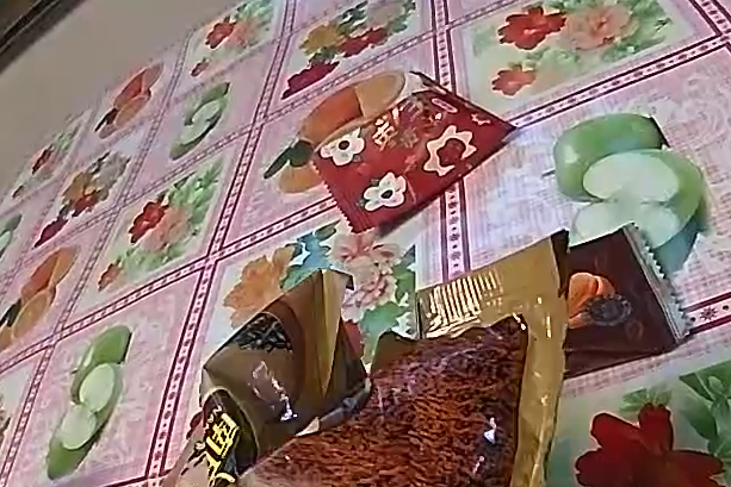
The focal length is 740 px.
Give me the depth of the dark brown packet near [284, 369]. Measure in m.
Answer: Roughly 0.11 metres from the viewpoint.
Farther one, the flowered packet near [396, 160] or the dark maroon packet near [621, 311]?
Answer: The flowered packet, I'd say.
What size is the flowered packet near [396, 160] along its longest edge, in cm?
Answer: 7 centimetres or so.
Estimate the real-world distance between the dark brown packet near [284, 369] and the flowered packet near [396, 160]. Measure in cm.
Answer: That's roughly 18 centimetres.
